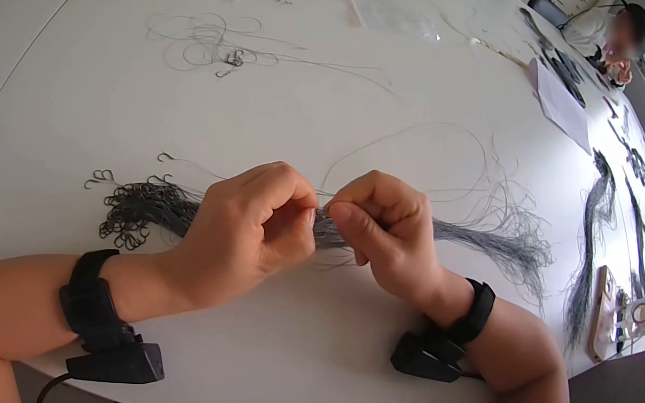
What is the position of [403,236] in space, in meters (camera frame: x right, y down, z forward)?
(0.058, 0.025, 0.226)

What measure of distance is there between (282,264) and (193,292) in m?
0.058

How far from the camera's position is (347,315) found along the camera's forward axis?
0.904 ft

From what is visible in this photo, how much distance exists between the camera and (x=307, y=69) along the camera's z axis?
0.355 meters

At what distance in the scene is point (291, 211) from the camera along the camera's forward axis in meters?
0.226

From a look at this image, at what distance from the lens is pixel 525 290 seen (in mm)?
352

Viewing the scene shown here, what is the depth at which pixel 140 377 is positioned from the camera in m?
0.173

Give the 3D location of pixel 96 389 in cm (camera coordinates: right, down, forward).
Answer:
(-17.4, 16.3, 18.8)

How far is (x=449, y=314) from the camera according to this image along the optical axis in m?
0.244

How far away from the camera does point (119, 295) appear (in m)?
0.171

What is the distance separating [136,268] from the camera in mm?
179

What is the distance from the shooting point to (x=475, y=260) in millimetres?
338

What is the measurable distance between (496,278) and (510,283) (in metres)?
0.029

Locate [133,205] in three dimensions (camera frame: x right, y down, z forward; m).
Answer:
(-0.157, 0.006, 0.241)
